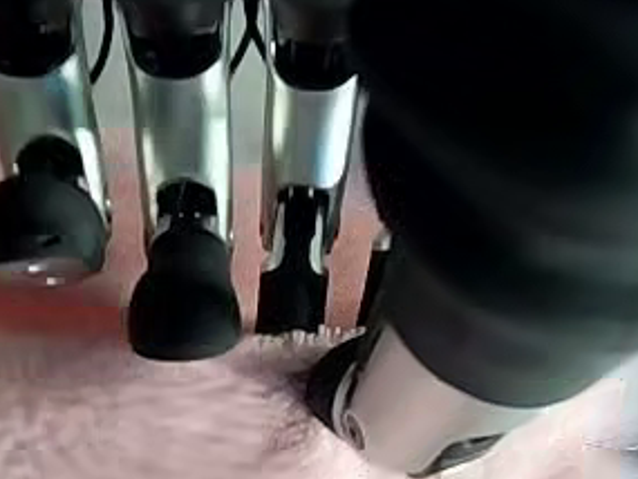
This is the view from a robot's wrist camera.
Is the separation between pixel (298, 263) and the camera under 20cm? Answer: yes
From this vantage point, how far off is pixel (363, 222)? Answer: 15.2cm
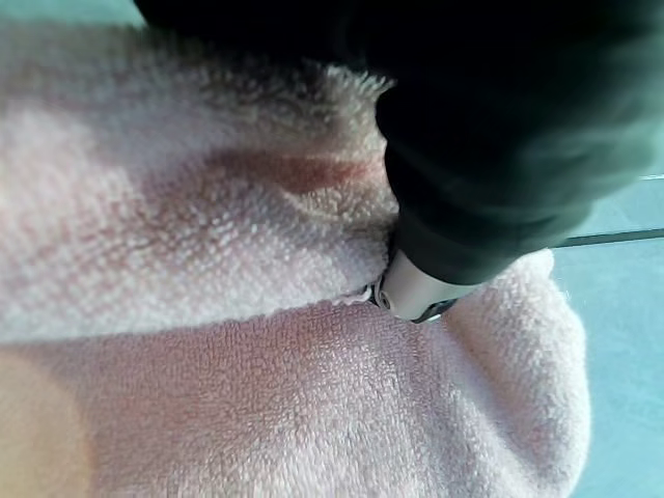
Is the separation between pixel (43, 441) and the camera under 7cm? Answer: no
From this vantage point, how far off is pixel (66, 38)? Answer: 7.8cm
